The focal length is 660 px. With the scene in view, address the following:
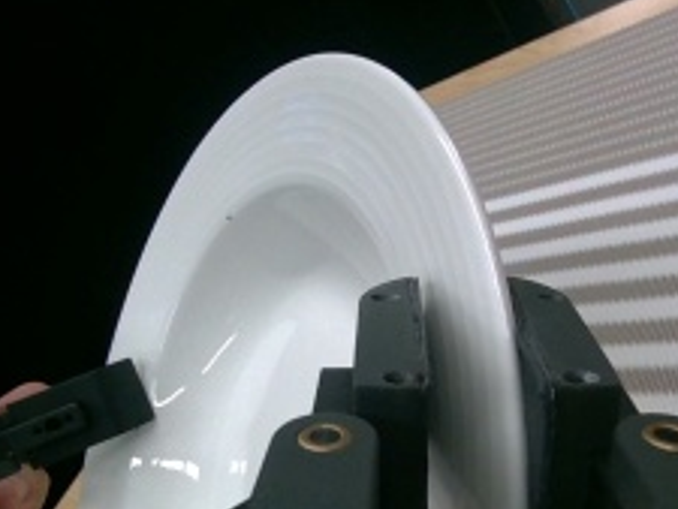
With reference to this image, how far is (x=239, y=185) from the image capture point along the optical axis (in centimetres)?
19.7

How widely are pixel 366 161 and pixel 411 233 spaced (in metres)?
0.031

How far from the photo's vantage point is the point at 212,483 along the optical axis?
205 mm

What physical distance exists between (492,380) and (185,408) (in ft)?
0.523

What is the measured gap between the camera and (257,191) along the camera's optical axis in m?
0.190

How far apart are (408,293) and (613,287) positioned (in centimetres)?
20.4

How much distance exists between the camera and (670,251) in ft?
0.858

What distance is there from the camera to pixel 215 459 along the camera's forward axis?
20.6cm

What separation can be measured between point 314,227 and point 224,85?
1.229m

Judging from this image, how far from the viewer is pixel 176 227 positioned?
22.6cm

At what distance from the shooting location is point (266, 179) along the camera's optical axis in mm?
186

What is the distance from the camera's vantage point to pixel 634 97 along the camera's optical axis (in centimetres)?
36.2

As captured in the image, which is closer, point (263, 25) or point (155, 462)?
point (155, 462)

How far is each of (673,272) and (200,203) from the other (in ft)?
0.604

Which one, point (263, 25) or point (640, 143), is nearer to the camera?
point (640, 143)

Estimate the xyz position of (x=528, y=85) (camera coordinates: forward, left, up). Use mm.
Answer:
(466, -136, 121)

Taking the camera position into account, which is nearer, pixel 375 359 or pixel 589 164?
pixel 375 359

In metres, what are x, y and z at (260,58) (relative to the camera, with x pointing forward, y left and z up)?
(1.393, 0.157, 0.400)

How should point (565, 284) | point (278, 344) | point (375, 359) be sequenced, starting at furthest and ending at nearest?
point (565, 284)
point (278, 344)
point (375, 359)

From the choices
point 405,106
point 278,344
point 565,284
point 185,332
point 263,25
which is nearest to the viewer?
point 405,106

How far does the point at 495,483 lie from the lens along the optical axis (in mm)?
76

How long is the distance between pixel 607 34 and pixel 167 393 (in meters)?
0.374

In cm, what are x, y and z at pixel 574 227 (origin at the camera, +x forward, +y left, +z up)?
(31.7, -11.7, 1.4)
